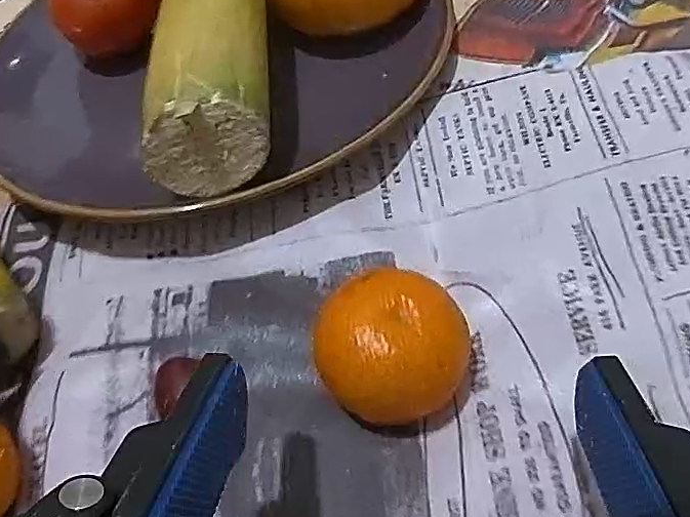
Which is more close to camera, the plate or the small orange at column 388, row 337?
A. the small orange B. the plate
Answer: A
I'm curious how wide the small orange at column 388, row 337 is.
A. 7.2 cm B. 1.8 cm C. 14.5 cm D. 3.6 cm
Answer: D
